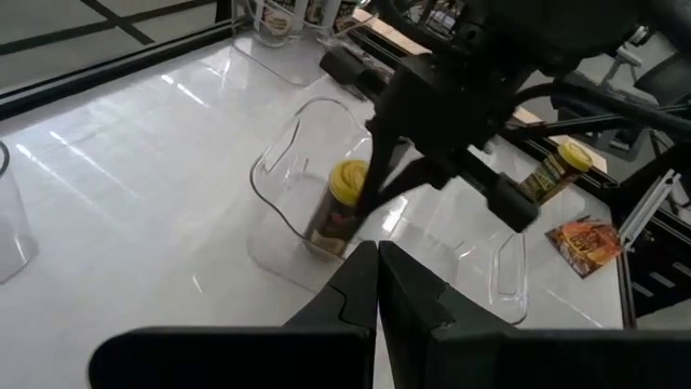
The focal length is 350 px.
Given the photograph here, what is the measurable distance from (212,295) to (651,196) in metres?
0.692

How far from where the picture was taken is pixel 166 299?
0.296 meters

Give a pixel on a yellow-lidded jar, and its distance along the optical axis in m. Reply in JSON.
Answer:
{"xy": [337, 211], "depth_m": 0.292}

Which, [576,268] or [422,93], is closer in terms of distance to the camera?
[422,93]

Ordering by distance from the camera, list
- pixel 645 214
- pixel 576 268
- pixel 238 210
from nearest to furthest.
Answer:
pixel 238 210
pixel 576 268
pixel 645 214

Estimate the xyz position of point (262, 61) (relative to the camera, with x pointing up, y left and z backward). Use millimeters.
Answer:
(216, 134, -552)

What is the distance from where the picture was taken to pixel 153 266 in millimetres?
309

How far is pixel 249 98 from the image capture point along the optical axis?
0.492m

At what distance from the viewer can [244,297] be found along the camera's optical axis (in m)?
0.319

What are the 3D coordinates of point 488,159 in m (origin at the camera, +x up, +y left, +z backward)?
(0.066, -0.245, -0.607)

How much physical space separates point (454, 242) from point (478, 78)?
289 mm

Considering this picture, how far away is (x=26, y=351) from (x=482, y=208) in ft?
1.684

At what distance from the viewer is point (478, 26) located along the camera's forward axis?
20.1 cm

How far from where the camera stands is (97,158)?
35.5 cm

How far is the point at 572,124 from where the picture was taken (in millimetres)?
608

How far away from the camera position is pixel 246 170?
41.1 cm

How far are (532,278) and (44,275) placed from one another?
0.524 meters

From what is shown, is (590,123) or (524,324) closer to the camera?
(524,324)
